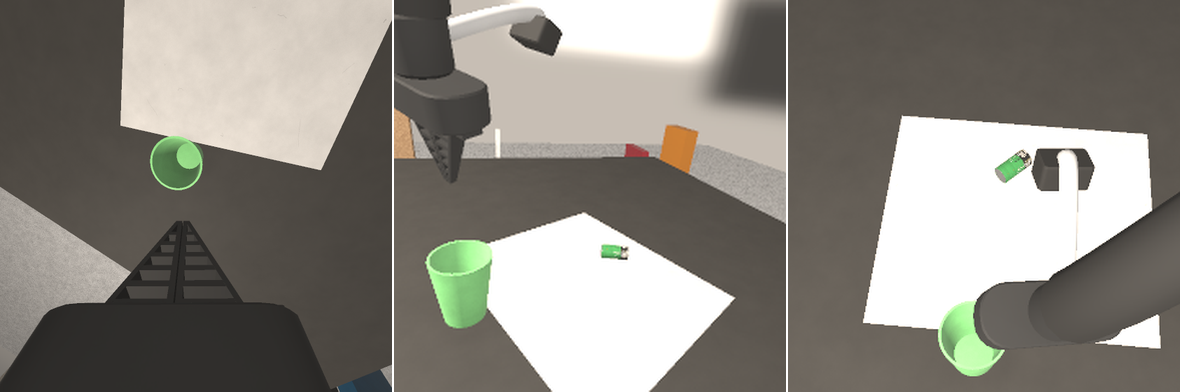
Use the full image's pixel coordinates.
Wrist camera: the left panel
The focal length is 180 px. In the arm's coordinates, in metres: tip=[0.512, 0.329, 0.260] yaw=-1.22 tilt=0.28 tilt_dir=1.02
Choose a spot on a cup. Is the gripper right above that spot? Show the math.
Cup: at (176, 162)
Going straight down, the gripper lands at: (209, 170)
Error right in the picture ≈ -0.061 m
Error up in the picture ≈ 0.016 m
Picture right, in the arm's axes = (cos(yaw), sin(yaw)) = (cos(-1.22), sin(-1.22)) = (0.344, -0.939)
Picture up, in the arm's axes = (-sin(yaw), cos(yaw)) = (0.939, 0.344)
Move = error right × picture right + error up × picture up = -0.061 × (0.344, -0.939) + 0.016 × (0.939, 0.344) = (-0.006, 0.063) m
Goal = tip + move = (0.512, 0.329) + (-0.006, 0.063) = (0.506, 0.392) m
Length of the move = √((-0.006)² + 0.063²) = 0.063 m
Lined up (within 0.02 m)? 0.063 ≥ 0.02, so no
